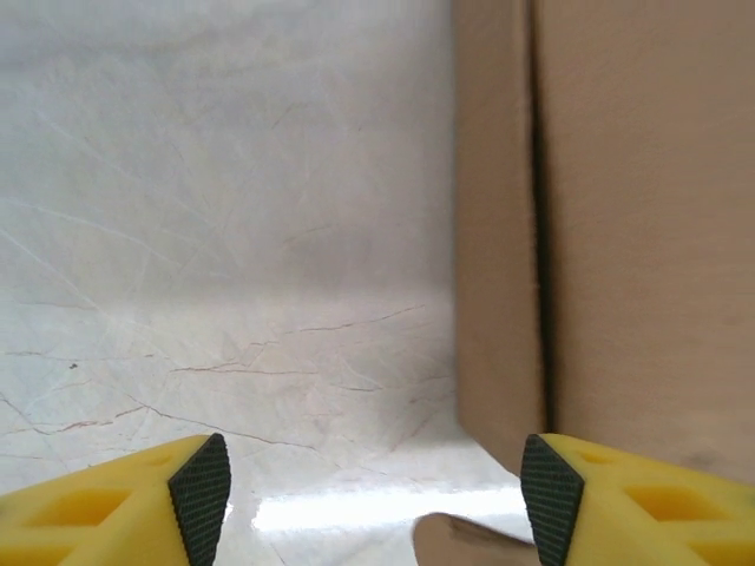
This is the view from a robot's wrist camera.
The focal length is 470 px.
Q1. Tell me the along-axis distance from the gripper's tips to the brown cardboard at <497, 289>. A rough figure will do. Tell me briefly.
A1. 2 in or so.

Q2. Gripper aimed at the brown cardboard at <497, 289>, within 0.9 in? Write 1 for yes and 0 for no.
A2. 0

